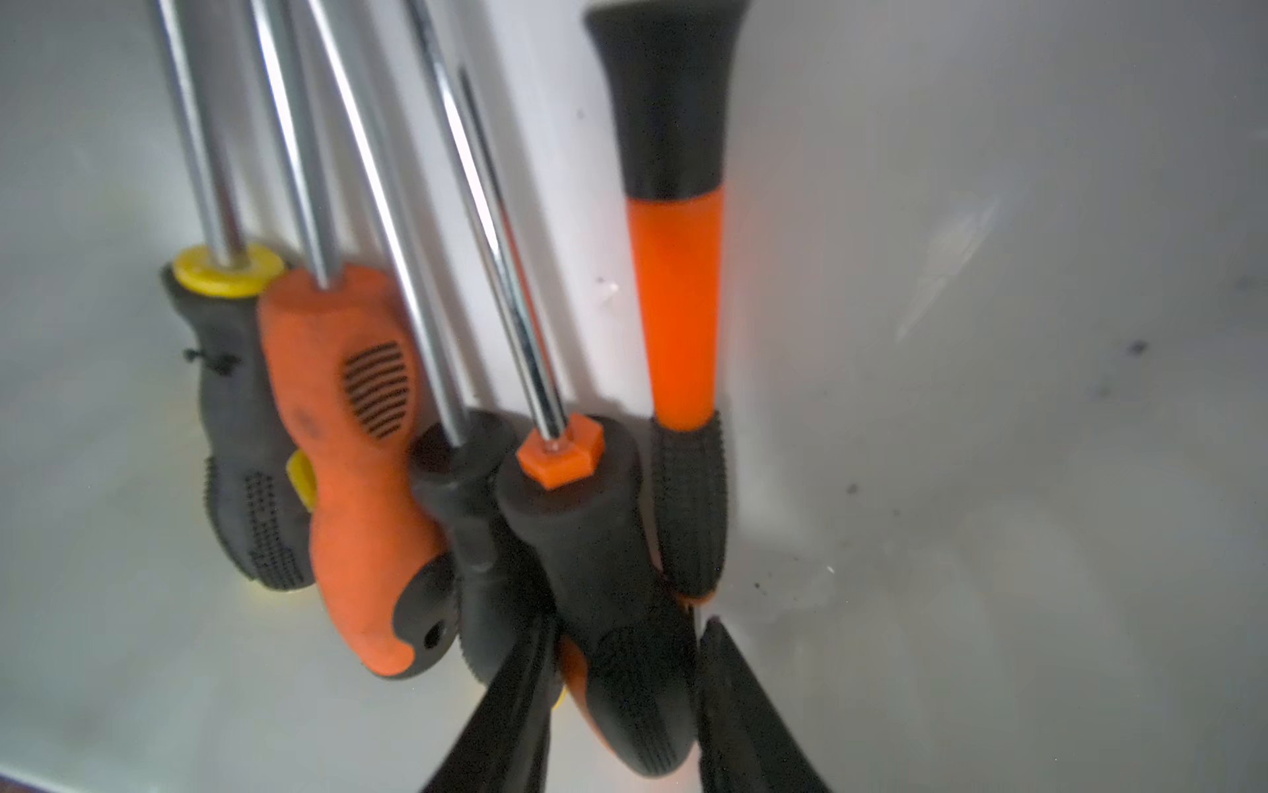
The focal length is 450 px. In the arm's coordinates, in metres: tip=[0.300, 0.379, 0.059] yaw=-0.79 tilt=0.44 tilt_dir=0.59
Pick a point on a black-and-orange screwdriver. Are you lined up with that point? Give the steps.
Black-and-orange screwdriver: at (605, 548)
Where the gripper would land: (626, 645)
Offset right in the picture ≈ -0.006 m
Offset up in the picture ≈ 0.025 m
Picture right, in the arm's axes = (cos(yaw), sin(yaw)) = (cos(-0.79), sin(-0.79)) = (0.704, -0.710)
Picture up, in the arm's axes = (-sin(yaw), cos(yaw)) = (0.710, 0.704)
Move = offset right * picture right + offset up * picture up = -0.006 * (0.704, -0.710) + 0.025 * (0.710, 0.704) = (0.014, 0.022) m
Target = tip + move = (0.300, 0.379) + (0.014, 0.022) = (0.314, 0.401) m
Distance to move = sqrt(0.014^2 + 0.022^2) = 0.026 m
Lined up (within 0.02 m)? 0.026 >= 0.02, so no
